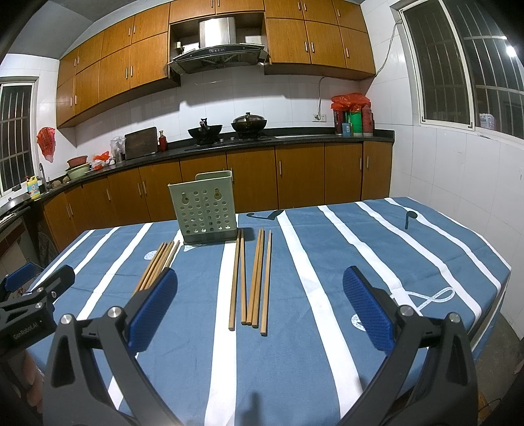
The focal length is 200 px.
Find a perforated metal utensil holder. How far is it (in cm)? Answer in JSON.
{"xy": [202, 203], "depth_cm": 40.4}
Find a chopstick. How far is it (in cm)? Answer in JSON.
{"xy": [242, 249], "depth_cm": 40.0}
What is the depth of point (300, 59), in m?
1.401
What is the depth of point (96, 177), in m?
1.410
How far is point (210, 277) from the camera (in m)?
0.332
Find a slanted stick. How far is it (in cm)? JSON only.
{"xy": [268, 256], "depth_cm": 37.5}
